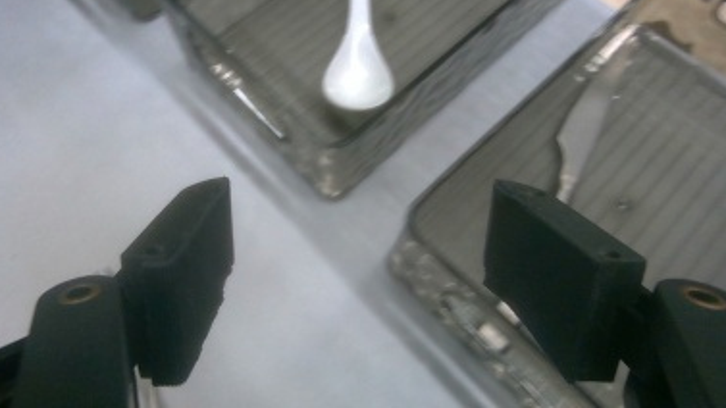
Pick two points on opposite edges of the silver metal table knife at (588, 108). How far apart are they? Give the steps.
Real size ≈ 1.9 cm
Endpoints: (576, 104), (605, 115)
Size in the image = √((605 − 576)² + (115 − 104)²) = 31 px
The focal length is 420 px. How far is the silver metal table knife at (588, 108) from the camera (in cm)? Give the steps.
Depth = focal length × real size / size in the image = 420 × 1.9 / 31 = 25.7 cm
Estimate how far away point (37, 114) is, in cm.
27.5
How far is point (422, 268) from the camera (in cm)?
18.1
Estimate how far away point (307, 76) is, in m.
0.282
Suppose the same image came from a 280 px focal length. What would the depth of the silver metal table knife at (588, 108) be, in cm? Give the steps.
Depth = focal length × real size / size in the image = 280 × 1.9 / 31 = 17.2 cm
